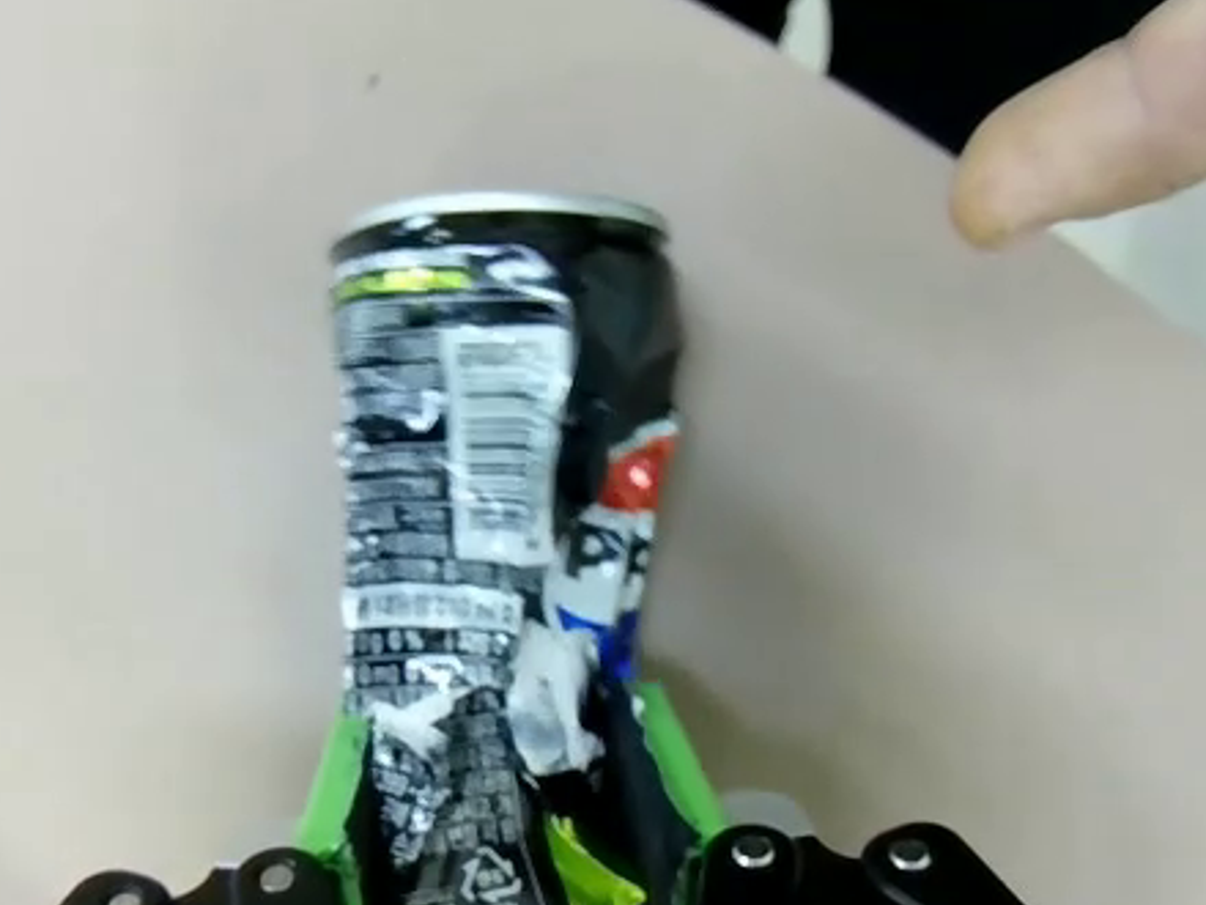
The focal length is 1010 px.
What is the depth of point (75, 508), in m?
0.19
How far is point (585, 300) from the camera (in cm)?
13.8
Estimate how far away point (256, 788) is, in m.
0.18
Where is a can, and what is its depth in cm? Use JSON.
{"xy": [511, 338], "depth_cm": 13.6}
